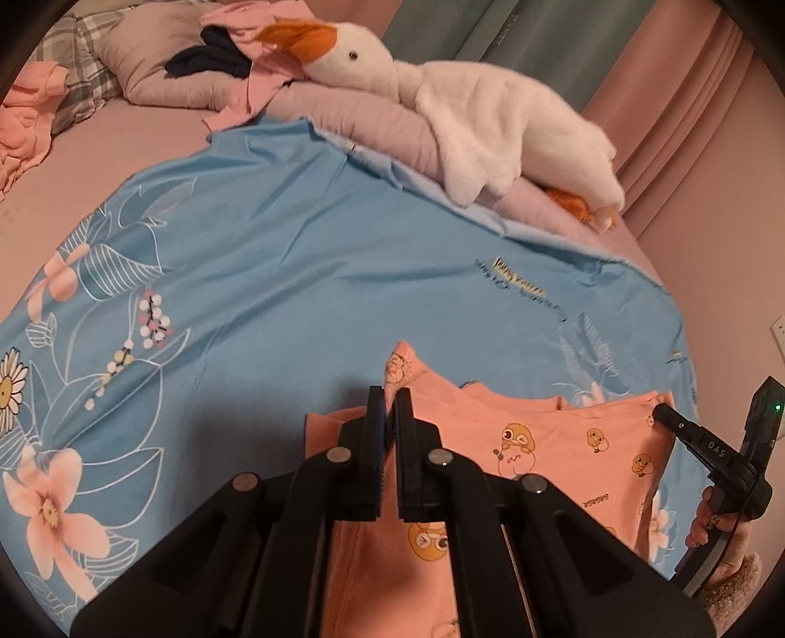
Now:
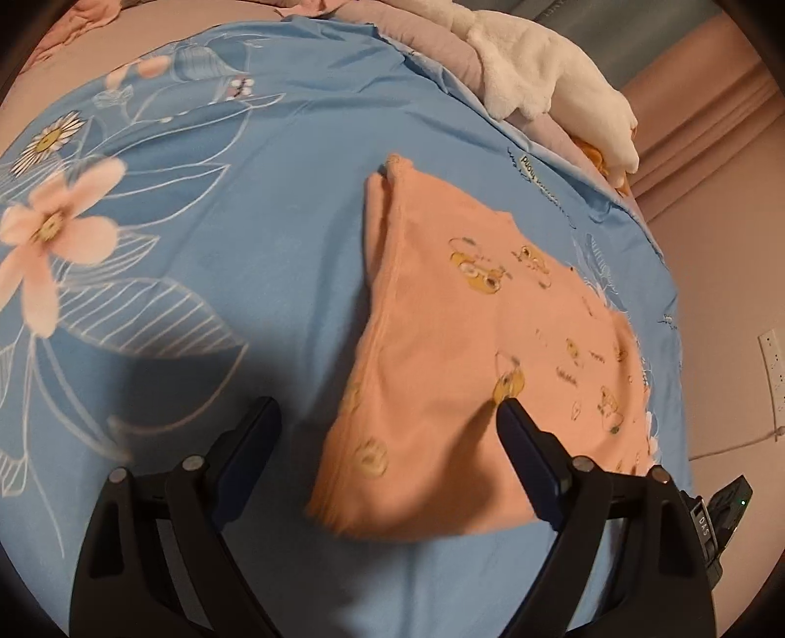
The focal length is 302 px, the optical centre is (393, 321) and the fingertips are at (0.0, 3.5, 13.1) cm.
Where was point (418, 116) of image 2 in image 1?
[357, 277]
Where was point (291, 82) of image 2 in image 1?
[204, 279]
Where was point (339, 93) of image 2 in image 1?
[260, 273]
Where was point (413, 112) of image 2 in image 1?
[351, 274]
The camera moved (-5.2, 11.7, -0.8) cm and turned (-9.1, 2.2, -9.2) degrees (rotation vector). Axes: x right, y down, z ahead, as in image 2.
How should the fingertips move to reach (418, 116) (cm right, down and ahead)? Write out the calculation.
In image 1: (357, 277)
Lens distortion: too large to triangulate
Estimated depth ≈ 24.1 cm
Right of the camera ≈ 2.4 cm
Down from the camera ≈ -19.7 cm
Offset = (right, down, depth) - fingertips = (2.4, -19.7, 24.1) - (0.0, 3.5, 13.1) = (2.4, -23.2, 11.0) cm
Between the fingers? no
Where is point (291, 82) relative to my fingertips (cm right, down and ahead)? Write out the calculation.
In image 1: (204, 279)
Lens distortion: too large to triangulate
Estimated depth ≈ 17.9 cm
Right of the camera ≈ -8.4 cm
Down from the camera ≈ -19.6 cm
Offset = (right, down, depth) - fingertips = (-8.4, -19.6, 17.9) - (0.0, 3.5, 13.1) = (-8.4, -23.1, 4.8) cm
Between the fingers? no
